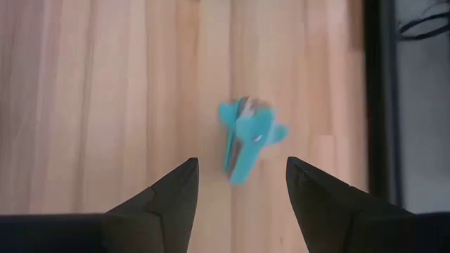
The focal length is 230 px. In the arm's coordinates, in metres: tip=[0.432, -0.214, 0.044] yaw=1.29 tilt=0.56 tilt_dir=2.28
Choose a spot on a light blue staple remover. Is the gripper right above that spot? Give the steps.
Light blue staple remover: pixel (247, 116)
Where the gripper would land: (214, 161)
Error right in the picture ≈ 0.007 m
Error up in the picture ≈ 0.026 m
Picture right, in the arm's axes = (cos(yaw), sin(yaw)) = (cos(1.29), sin(1.29)) = (0.277, 0.961)
Picture up, in the arm's axes = (-sin(yaw), cos(yaw)) = (-0.961, 0.277)
Move = error right · picture right + error up · picture up = 0.007 · (0.277, 0.961) + 0.026 · (-0.961, 0.277) = (-0.023, 0.014) m
Target = tip + move = (0.432, -0.214) + (-0.023, 0.014) = (0.409, -0.200) m
Length of the move = √((-0.023)² + 0.014²) = 0.027 m
Lined up (within 0.02 m)? 0.027 ≥ 0.02, so no
